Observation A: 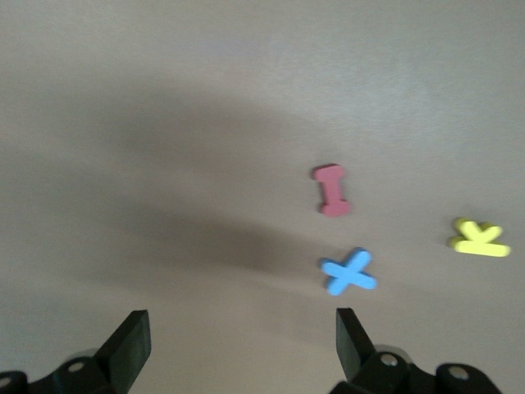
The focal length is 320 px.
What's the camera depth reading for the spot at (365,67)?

18.0 centimetres.

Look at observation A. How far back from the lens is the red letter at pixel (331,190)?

19.4 centimetres.

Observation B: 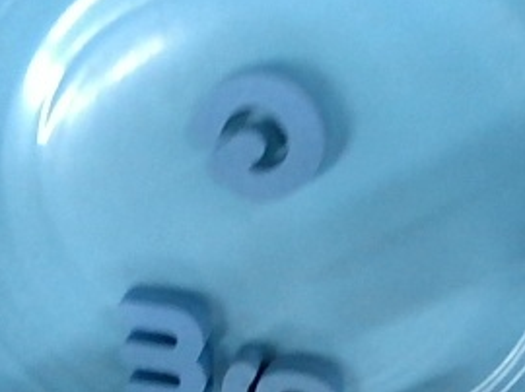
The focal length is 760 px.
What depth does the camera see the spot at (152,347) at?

21.2 centimetres.

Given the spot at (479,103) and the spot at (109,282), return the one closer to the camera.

The spot at (479,103).

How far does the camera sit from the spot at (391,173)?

18.1 centimetres.

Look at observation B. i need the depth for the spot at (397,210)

18.4 centimetres.

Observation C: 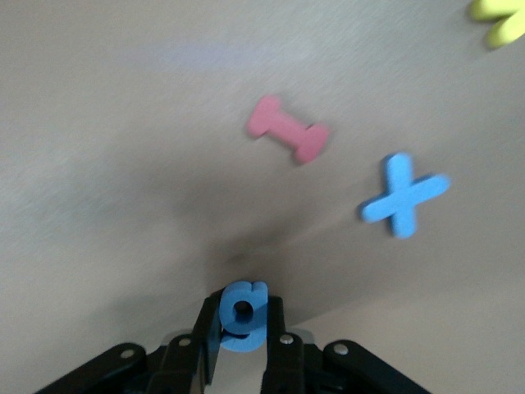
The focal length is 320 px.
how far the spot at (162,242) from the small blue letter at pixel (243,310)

5.1 centimetres.

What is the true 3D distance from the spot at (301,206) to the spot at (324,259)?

2.8 centimetres.

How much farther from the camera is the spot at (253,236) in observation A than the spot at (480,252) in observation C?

6.2 centimetres.

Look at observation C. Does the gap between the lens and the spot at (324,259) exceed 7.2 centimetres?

Yep.

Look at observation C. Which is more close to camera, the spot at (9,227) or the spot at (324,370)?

The spot at (324,370).

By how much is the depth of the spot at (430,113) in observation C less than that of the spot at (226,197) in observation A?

7.0 centimetres.

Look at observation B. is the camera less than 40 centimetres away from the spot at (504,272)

Yep.

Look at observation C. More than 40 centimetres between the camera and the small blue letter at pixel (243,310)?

Nope.

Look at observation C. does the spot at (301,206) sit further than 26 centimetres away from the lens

Nope.

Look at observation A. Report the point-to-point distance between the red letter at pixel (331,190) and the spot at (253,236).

5.9 centimetres.

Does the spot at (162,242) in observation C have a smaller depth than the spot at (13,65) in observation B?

Yep.

